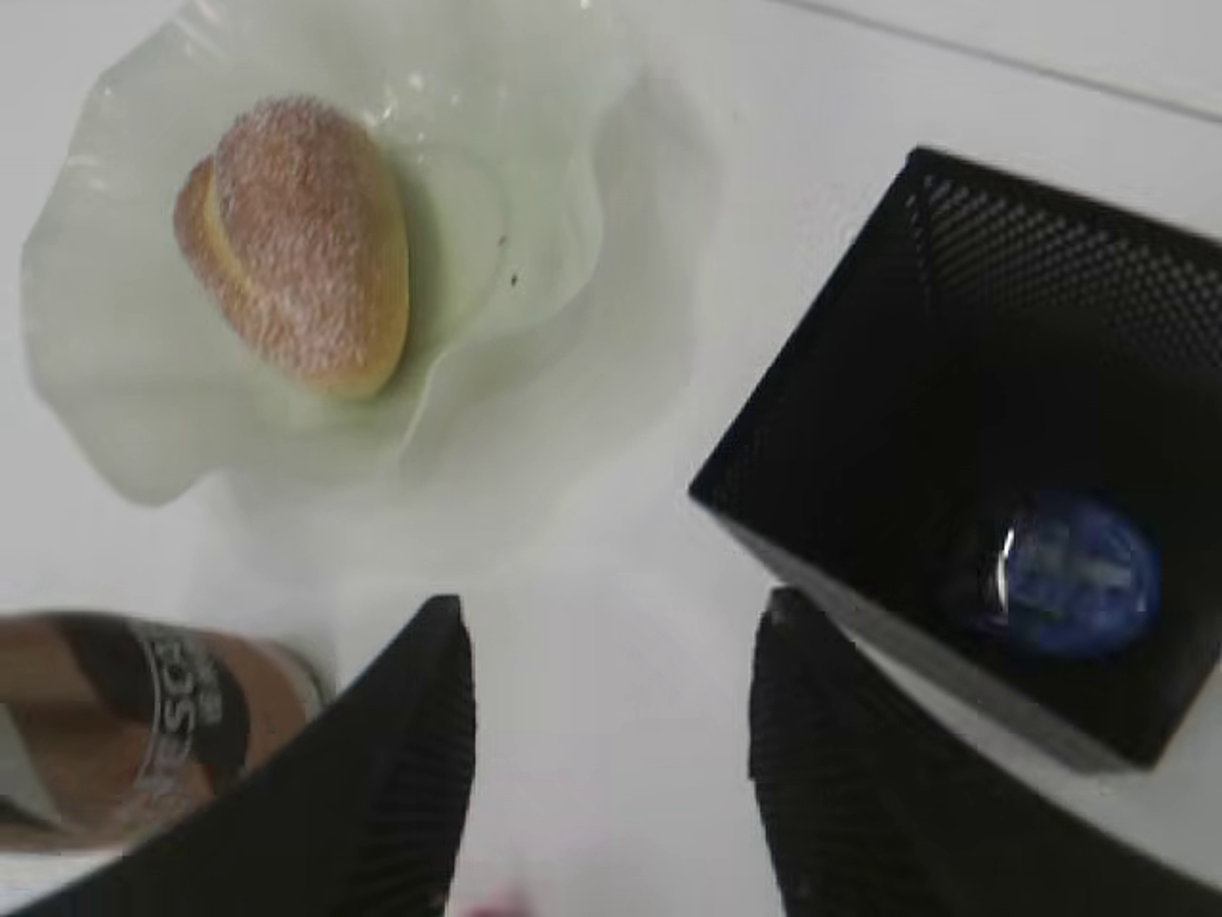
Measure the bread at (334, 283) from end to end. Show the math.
Real size ≈ 9.2 cm
Opposite edges: (230, 126), (394, 372)
Size in pixels = sqrt((394 - 230)^2 + (372 - 126)^2) = 296 px
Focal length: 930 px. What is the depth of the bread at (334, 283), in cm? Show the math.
Distance = focal length * real size / size in pixels = 930 * 9.2 / 296 = 28.9 cm
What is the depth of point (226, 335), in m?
0.342
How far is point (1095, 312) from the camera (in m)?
0.159
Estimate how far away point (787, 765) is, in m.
0.100
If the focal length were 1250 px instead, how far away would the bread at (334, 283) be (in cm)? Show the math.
Distance = focal length * real size / size in pixels = 1250 * 9.2 / 296 = 38.9 cm
